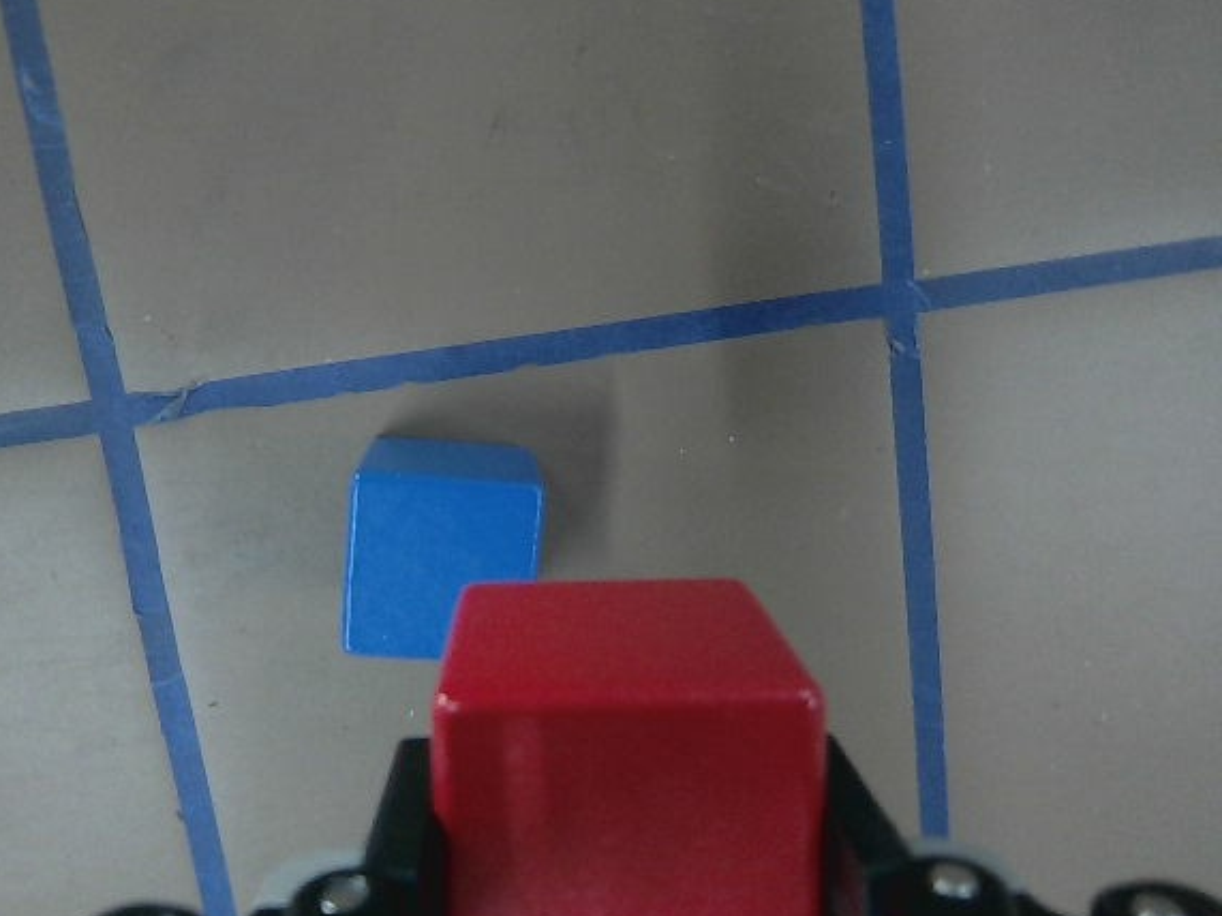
Suppose the camera were aimed squarely at the blue block at pixel (x=444, y=516). Which way, left or right, should it pan to center the red block at pixel (x=630, y=745)?
A. right B. left
A. right
Starting above the red block at pixel (x=630, y=745), does the gripper need to move right in the image to reach the blue block at pixel (x=444, y=516)?
A. no B. yes
A. no
A laser rangefinder at the camera fires one pulse that strikes both the red block at pixel (x=630, y=745) and the blue block at pixel (x=444, y=516). Does the reflection off the red block at pixel (x=630, y=745) come back later?
A. no B. yes
A. no
If objects in the photo were listed from top to bottom, which of the red block at pixel (x=630, y=745) or the blue block at pixel (x=444, y=516) would come earlier?
A. the blue block B. the red block
A. the blue block
